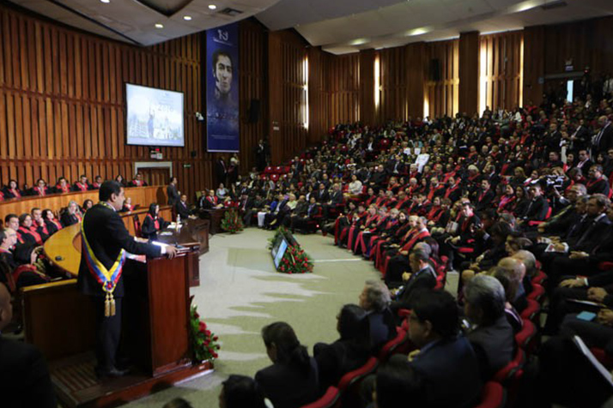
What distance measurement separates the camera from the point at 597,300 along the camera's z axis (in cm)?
372

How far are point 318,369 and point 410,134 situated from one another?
56.4ft

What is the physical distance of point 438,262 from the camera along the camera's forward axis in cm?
537

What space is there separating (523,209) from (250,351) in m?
5.43

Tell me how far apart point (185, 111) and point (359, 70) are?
1013cm

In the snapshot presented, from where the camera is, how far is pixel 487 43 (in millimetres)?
19586

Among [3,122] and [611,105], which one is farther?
[611,105]

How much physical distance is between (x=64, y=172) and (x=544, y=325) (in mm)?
12072

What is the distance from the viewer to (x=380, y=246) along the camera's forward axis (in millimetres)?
7952

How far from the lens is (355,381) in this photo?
2490 mm

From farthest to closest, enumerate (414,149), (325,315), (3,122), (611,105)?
1. (414,149)
2. (611,105)
3. (3,122)
4. (325,315)

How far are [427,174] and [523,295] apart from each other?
9552 millimetres

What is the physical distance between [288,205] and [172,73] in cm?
640

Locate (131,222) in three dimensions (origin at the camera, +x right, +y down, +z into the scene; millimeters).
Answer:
(-3767, 398, 9763)

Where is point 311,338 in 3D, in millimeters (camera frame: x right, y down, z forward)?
(48, 1377, 4661)

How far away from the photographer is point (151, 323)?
11.4 ft

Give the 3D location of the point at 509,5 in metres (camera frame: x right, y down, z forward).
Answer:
(6.91, -6.76, 15.51)

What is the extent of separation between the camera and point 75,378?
3.52 meters

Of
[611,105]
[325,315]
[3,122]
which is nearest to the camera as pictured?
[325,315]

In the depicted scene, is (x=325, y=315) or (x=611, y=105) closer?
(x=325, y=315)

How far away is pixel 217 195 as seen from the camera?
15385mm

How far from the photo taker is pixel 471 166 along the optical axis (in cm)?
1112

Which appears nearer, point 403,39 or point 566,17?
point 566,17
